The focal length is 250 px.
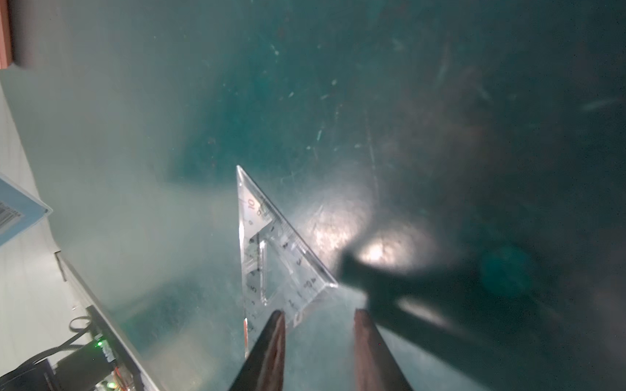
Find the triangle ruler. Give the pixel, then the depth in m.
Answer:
(289,264), 0.122 m

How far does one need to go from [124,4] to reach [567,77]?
0.213 m

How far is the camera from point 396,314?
3.74 inches

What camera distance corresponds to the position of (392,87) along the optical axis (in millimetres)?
74

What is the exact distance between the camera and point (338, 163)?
0.092 metres

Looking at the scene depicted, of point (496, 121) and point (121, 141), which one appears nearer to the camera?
point (496, 121)

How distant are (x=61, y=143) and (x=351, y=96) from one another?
407 mm

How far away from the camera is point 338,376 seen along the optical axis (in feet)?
0.405

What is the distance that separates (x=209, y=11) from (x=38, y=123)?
0.434m

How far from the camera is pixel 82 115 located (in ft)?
0.784

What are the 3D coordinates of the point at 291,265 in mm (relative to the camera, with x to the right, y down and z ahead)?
(-10, 32, 122)

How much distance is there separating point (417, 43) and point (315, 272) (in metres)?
0.090

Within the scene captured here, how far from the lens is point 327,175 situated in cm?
9.6

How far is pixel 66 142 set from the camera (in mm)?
295

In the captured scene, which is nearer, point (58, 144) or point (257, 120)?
point (257, 120)

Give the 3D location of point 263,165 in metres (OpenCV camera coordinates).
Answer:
(-0.023, -0.013, 0.114)

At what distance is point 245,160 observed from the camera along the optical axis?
0.396 feet
